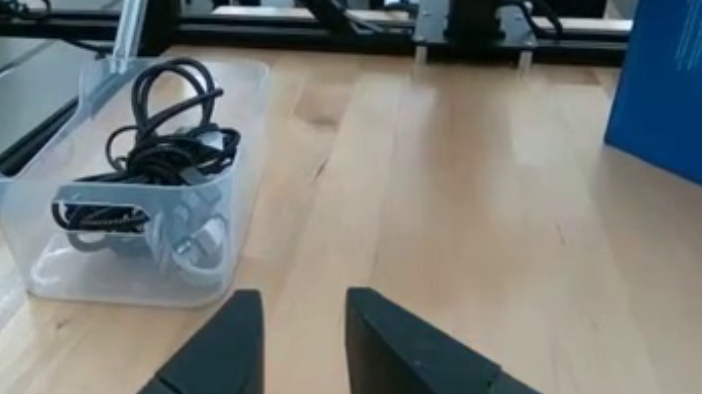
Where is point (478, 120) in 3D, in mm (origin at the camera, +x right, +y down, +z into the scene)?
(113, -70, 626)

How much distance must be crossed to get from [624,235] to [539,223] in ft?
0.171

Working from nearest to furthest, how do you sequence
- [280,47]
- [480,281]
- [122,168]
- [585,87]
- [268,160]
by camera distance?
[480,281] < [122,168] < [268,160] < [585,87] < [280,47]

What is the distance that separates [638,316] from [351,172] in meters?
0.222

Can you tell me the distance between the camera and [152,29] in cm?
79.6

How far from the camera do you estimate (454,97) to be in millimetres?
677

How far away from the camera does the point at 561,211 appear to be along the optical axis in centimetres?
48.5

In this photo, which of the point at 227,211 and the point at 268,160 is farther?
the point at 268,160

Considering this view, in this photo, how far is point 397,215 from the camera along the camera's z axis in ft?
1.524

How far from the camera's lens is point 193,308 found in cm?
36.0

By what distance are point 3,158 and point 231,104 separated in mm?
218

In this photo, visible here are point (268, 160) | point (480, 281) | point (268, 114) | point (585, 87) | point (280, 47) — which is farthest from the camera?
point (280, 47)

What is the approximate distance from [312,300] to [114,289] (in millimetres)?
114

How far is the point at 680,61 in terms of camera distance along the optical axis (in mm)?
520

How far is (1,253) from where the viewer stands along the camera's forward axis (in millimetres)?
395

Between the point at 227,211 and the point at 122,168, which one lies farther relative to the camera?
the point at 122,168

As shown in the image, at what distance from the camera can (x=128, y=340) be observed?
0.332m

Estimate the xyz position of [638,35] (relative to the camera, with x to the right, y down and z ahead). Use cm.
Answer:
(21.7, -12.4, 54.3)

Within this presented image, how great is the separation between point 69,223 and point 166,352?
0.086 meters

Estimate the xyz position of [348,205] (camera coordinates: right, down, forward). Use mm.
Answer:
(-3, 6, 472)

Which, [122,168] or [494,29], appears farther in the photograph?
[494,29]

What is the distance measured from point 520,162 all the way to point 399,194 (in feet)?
0.390

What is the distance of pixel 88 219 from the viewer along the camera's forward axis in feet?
1.080
